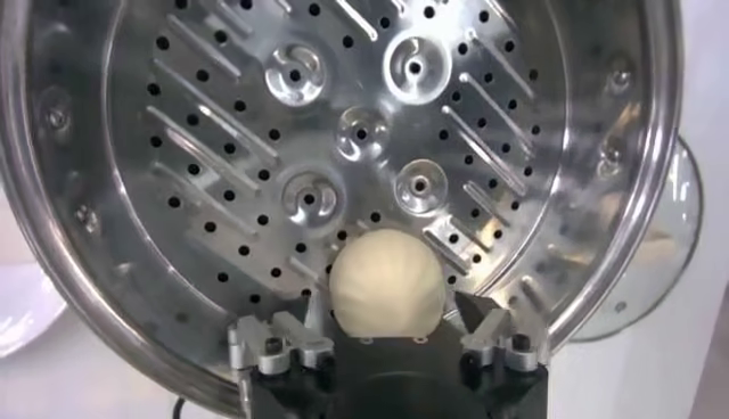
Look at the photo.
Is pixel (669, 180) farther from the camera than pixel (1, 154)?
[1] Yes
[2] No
1
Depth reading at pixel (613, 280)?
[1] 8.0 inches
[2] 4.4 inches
1
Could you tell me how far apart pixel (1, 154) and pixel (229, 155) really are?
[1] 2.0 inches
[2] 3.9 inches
2
